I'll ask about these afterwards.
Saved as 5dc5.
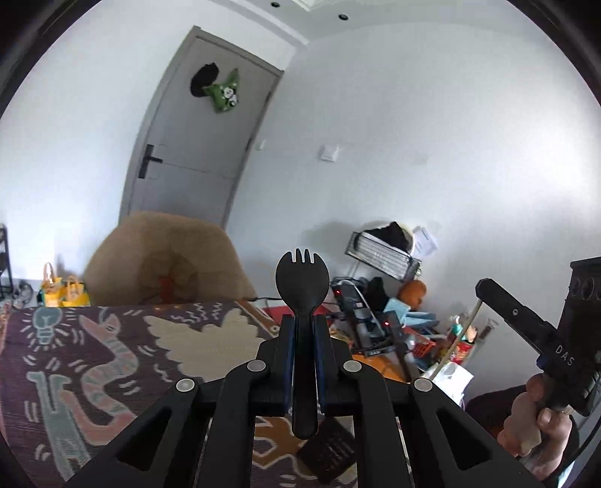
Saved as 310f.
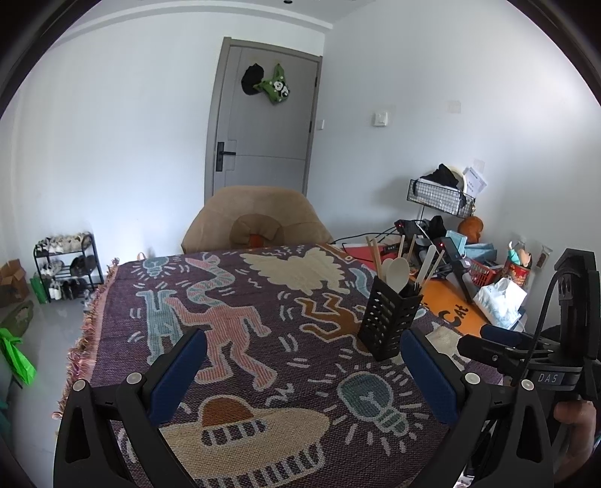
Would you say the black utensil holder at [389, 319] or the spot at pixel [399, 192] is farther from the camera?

spot at pixel [399, 192]

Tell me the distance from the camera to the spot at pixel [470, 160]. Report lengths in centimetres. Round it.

68

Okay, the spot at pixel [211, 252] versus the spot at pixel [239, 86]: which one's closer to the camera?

spot at pixel [211, 252]

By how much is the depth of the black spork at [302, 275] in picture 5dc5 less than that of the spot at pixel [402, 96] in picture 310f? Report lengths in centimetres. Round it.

76

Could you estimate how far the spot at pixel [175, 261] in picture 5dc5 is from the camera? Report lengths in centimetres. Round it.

64

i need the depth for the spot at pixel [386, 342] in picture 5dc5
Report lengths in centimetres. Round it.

55

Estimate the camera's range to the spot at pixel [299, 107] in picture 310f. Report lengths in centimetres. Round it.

161

